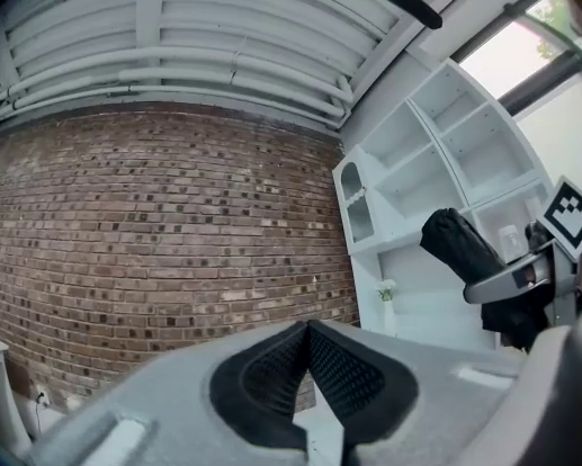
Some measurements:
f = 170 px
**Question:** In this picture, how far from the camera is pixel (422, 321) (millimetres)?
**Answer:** 735

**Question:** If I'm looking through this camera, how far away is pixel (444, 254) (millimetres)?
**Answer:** 180

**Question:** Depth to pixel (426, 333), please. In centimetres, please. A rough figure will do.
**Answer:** 70

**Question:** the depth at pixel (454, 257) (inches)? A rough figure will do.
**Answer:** 6

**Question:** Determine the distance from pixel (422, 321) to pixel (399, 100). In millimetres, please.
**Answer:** 1570

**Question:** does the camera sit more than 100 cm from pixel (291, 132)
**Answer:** yes

